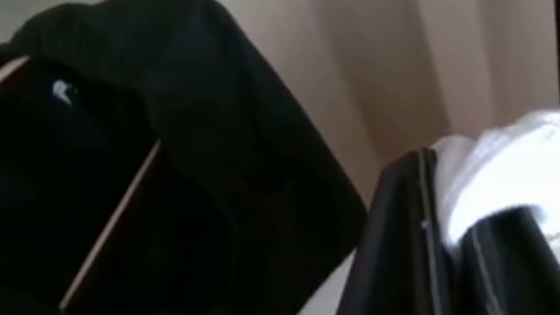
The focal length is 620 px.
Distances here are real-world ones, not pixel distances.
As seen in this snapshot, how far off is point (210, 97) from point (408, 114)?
0.452 m

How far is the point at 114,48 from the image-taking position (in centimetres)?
41.4

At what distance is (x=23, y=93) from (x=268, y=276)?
222 millimetres

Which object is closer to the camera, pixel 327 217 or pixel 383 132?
pixel 327 217

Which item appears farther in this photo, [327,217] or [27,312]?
[327,217]

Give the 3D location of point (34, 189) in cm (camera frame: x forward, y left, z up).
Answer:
(44.2, 15.9, -2.3)

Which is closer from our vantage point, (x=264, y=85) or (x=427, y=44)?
(x=264, y=85)

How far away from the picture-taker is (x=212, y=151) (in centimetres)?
46.6

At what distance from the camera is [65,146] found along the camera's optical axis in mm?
462

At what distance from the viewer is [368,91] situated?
824 millimetres

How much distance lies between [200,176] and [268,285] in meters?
0.122

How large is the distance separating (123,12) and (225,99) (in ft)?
0.325

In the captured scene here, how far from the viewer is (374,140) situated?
88.7 centimetres

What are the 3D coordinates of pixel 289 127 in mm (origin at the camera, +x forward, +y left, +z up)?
(562, -12, 26)

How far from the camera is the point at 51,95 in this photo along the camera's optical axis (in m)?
0.449

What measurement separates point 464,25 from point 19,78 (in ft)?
1.848

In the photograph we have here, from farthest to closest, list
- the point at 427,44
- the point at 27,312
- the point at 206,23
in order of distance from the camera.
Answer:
the point at 427,44 → the point at 206,23 → the point at 27,312

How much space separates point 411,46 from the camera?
78.8 cm

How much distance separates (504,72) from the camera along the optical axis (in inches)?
33.89

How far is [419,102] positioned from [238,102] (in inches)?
16.56

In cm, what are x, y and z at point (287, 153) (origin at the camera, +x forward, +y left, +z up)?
(54.8, -1.0, 0.2)

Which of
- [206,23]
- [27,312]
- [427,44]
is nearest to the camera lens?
[27,312]

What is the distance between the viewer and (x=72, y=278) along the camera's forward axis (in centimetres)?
43.7
